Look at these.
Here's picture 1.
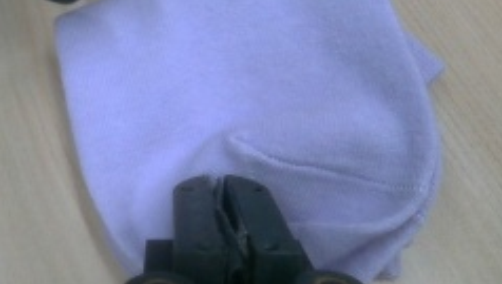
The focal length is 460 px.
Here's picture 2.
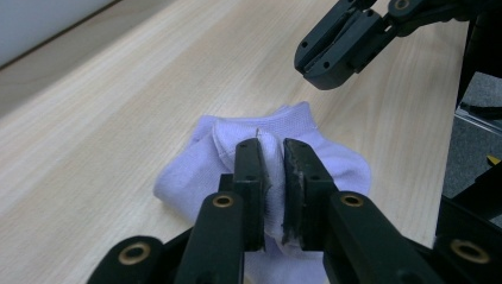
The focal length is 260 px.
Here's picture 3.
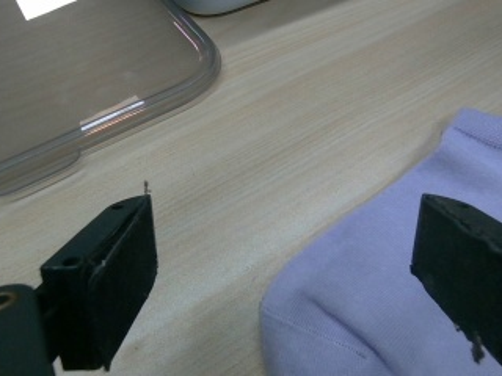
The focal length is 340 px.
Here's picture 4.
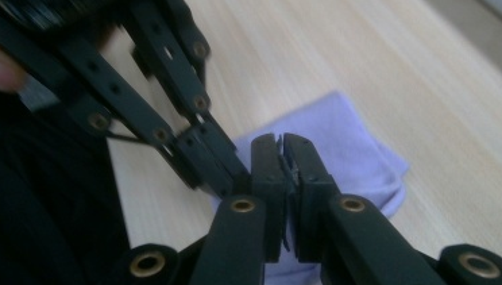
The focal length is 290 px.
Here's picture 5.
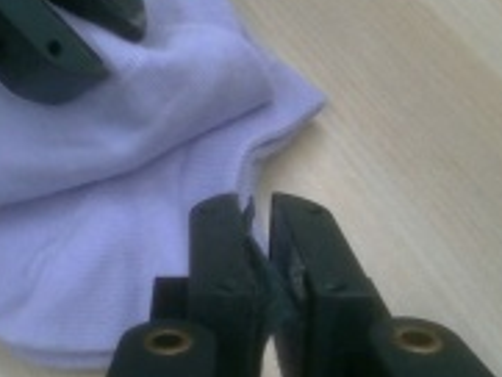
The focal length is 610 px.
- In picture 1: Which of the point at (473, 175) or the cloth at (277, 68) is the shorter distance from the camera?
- The cloth at (277, 68)
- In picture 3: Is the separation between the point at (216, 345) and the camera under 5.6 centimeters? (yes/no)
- No
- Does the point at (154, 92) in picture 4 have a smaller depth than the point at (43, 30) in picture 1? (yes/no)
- No
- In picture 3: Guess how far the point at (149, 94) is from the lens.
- 19.5 centimeters
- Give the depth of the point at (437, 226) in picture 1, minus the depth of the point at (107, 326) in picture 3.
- 6.2 centimeters
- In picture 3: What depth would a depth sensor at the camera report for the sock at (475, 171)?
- 16.4 centimeters
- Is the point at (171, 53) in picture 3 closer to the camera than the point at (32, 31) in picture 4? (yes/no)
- No
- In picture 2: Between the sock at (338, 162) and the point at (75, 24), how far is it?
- 20.2 centimeters
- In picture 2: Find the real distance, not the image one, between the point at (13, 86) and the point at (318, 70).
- 17.5 centimeters
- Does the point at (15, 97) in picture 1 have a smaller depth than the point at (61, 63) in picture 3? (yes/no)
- Yes
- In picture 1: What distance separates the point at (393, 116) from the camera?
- 10.0 centimeters
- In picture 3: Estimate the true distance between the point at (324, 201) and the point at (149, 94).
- 11.5 centimeters
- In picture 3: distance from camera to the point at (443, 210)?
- 8.0 centimeters
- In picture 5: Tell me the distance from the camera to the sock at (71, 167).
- 13.7 centimeters
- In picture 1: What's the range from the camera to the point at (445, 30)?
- 15.4 centimeters
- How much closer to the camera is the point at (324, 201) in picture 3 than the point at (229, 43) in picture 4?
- 4.9 centimeters
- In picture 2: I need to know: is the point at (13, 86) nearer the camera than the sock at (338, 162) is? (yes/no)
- No
